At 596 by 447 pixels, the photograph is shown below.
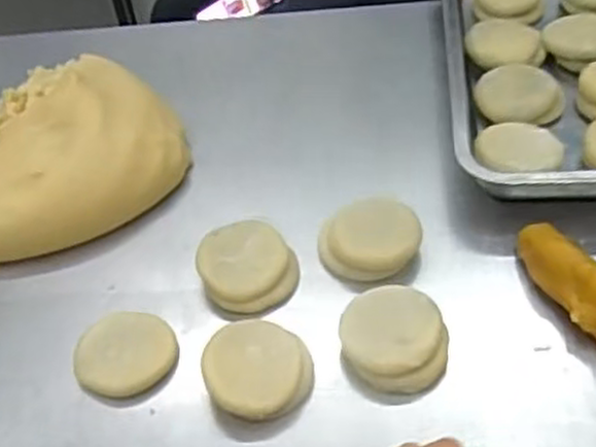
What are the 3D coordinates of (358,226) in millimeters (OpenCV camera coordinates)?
(44, 2, 567)

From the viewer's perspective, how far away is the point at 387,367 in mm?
484

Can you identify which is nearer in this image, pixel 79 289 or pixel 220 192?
pixel 79 289

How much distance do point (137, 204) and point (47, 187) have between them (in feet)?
0.227

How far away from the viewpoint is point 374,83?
2.367ft

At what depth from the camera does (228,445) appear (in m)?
0.485

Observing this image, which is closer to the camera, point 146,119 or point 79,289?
point 79,289

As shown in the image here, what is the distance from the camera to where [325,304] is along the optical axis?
1.818 ft

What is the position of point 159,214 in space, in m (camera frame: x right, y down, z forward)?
(-0.112, -0.007, 0.629)

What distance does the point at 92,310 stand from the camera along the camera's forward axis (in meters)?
0.563

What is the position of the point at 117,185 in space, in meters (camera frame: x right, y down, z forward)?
(-0.141, -0.029, 0.607)

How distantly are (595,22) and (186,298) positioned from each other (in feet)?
1.408

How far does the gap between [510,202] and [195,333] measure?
258mm

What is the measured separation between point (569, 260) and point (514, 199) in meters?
0.095

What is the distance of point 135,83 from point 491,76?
0.990ft

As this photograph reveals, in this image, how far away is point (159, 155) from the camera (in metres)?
0.620

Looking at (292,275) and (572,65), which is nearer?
(292,275)

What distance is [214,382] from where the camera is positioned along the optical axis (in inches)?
19.08

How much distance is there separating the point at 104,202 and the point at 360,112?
0.795 feet

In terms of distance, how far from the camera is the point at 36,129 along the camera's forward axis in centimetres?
63.0

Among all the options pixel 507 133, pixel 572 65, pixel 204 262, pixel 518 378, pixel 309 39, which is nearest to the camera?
pixel 518 378

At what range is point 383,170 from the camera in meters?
0.652

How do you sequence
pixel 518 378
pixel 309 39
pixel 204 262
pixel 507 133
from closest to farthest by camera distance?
pixel 518 378 < pixel 204 262 < pixel 507 133 < pixel 309 39
